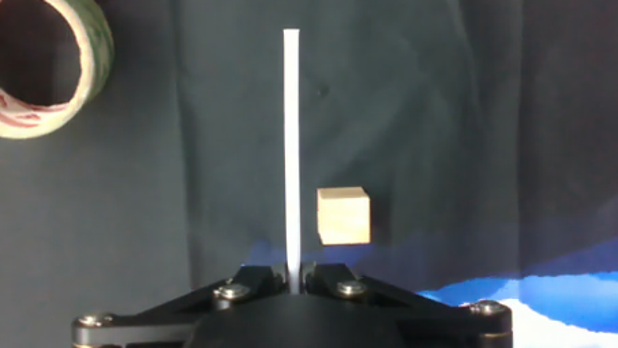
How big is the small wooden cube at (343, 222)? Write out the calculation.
Physical span ≈ 3.5 cm
Edges: (342, 189), (344, 243)
Span in pixels = √((344 - 342)² + (243 - 189)²) = 54 px
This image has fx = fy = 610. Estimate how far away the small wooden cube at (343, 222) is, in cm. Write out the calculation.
Depth = focal length · physical span / span in pixels = 610 · 3.5 / 54 = 39.5 cm
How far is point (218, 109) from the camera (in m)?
0.404
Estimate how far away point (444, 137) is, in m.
0.418
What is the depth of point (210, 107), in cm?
40.3
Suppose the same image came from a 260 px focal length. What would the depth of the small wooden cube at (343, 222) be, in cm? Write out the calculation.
Depth = focal length · physical span / span in pixels = 260 · 3.5 / 54 = 16.9 cm
